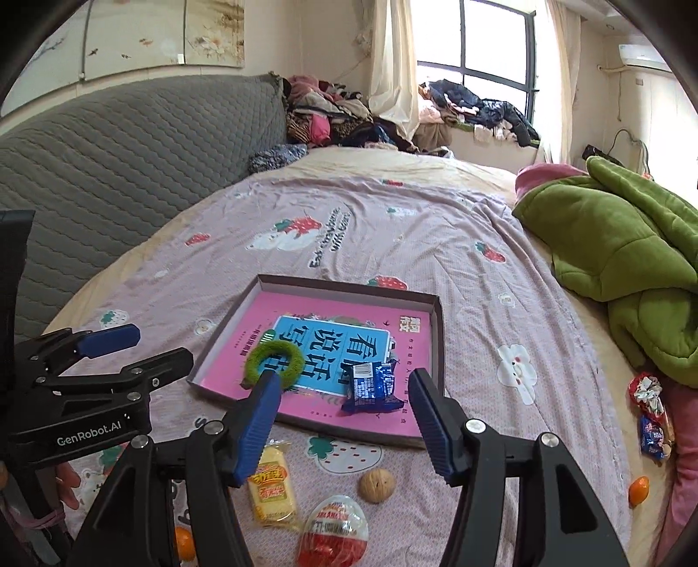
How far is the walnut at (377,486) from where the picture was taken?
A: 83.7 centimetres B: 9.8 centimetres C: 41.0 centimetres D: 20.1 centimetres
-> D
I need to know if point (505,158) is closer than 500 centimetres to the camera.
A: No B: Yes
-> B
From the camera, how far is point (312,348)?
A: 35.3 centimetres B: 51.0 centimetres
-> A
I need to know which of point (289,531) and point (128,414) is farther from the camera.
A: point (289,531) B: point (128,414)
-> A
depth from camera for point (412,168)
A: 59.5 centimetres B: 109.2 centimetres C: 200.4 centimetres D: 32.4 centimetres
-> B
